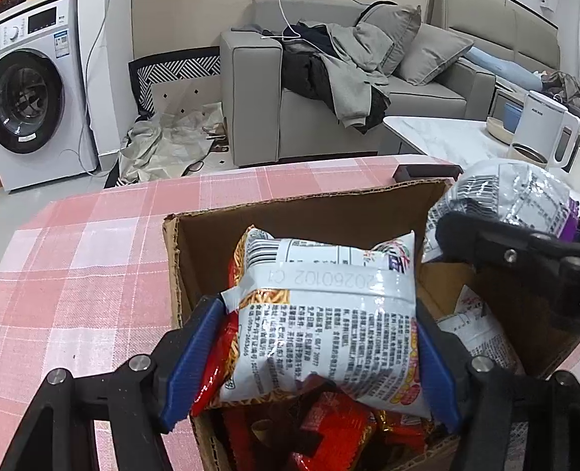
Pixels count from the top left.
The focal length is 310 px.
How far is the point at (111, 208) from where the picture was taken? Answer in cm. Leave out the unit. 42.9
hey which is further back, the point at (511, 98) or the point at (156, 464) point at (511, 98)
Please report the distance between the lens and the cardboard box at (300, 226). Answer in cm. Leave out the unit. 24.2
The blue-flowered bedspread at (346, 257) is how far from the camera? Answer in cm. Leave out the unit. blue-flowered bedspread not found
